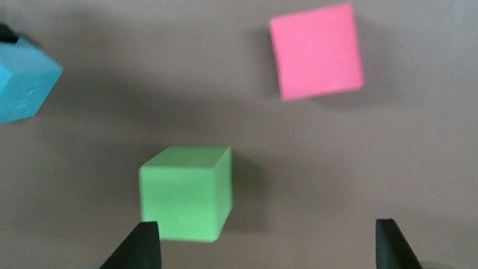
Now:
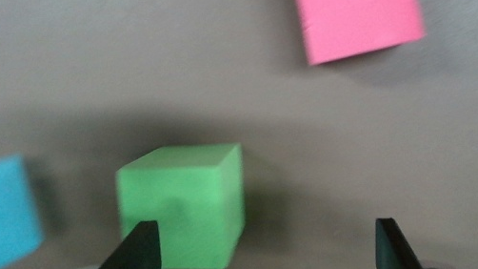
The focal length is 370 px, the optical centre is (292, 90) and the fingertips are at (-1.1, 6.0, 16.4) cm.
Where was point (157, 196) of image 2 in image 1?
[167, 186]
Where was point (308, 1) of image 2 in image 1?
[282, 55]
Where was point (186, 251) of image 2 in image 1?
[186, 227]
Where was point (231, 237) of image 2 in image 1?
[222, 217]
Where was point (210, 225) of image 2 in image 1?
[206, 210]
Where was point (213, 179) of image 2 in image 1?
[210, 177]
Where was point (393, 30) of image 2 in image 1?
[342, 80]
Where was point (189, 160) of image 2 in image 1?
[191, 161]
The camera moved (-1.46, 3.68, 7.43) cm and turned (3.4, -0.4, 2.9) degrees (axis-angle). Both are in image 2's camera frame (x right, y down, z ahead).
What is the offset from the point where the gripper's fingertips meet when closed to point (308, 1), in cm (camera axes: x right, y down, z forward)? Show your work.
Same point in image 1: (282, 55)
Lens distortion: small
Without the rotation = (282, 55) rotated by (-3.4, 0.4, -2.9) degrees = (283, 78)
Parallax in y = 78 − 1 = 77 px
Pixels from centre = 78 − 90 = -12 px
Depth = (focal length × move down − pixels from centre × move ahead) ÷ parallax = (370 × 3.68 − (-12) × 7.43) ÷ 77 = (1361.6 − (-89.16)) ÷ 77 = 1450.76 ÷ 77 = 18.8 cm
Right of the camera = (x − centre x) × depth ÷ focal length = (308 − 292) × 18.8 ÷ 370 = 0.8 cm
Down from the camera = (y − centre y) × depth ÷ focal length = (1 − 90) × 18.8 ÷ 370 = -4.5 cm
From the fingertips = (right, down, depth) − fingertips = (0.8, -4.5, 18.8) − (-1.1, 6.0, 16.4) = (1.9, -10.5, 2.4) cm
If I closed now, would that point be between the fingertips? no
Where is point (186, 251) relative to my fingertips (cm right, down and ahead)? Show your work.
Same point in image 1: (186, 227)
Lens distortion: small
Without the rotation = (186, 227) rotated by (-3.4, 0.4, -2.9) degrees = (194, 258)
Parallax in x = 194 − 186 = 8 px, too small to triangulate
Depth by eye ≈ 20.1 cm
Right of the camera = (x − centre x) × depth ÷ focal length = (186 − 292) × 20.1 ÷ 370 = -5.8 cm
Down from the camera = (y − centre y) × depth ÷ focal length = (251 − 90) × 20.1 ÷ 370 = 8.7 cm
From the fingertips = (right, down, depth) − fingertips = (-5.8, 8.7, 20.1) − (-1.1, 6.0, 16.4) = (-4.7, 2.7, 3.7) cm
If I closed now, would that point be between the fingertips? no
